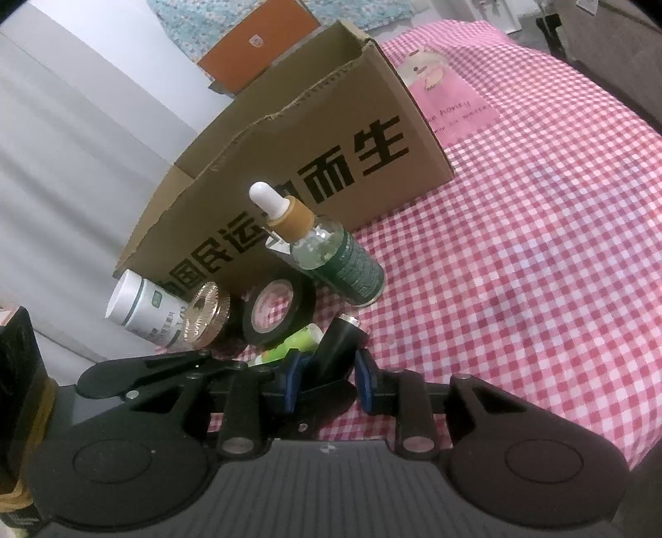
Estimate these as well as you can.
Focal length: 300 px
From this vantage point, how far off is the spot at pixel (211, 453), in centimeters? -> 5.5 centimeters
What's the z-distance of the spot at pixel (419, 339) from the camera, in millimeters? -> 157 millimeters
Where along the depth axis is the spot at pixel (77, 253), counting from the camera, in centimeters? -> 92.0 centimeters
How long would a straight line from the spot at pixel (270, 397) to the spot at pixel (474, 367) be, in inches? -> 3.8 inches
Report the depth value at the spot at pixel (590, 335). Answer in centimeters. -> 10.1 centimeters
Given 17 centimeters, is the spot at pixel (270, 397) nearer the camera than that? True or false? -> true
